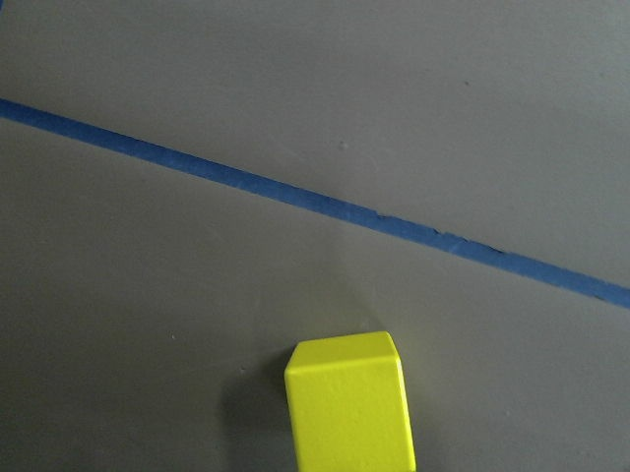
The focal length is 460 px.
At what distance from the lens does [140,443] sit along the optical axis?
0.247m

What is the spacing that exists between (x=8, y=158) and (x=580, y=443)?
1.116 feet

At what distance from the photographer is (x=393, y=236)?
0.239 metres

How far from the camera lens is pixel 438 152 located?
0.780 ft

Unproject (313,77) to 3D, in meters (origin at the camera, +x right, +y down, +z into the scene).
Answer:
(-0.001, -0.085, 0.241)

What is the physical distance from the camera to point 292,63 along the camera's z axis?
0.791 feet

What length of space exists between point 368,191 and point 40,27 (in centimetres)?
19.9

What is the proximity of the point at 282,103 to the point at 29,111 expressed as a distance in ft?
0.454

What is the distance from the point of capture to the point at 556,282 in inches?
9.26

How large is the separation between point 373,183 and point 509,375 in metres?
0.122

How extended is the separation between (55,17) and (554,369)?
325 mm

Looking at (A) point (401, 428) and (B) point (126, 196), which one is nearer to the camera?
(A) point (401, 428)

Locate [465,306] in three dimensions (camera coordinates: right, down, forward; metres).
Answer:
(0.078, 0.035, 0.238)

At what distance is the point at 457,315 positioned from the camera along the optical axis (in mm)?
238

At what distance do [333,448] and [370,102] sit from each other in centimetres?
16.8

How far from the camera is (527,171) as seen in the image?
235 millimetres

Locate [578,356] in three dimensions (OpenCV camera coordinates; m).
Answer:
(0.135, 0.061, 0.235)

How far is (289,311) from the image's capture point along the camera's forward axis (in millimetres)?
243

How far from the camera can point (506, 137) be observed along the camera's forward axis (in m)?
0.236

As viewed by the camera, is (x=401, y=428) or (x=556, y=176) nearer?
(x=401, y=428)

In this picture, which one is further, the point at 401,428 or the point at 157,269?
the point at 157,269
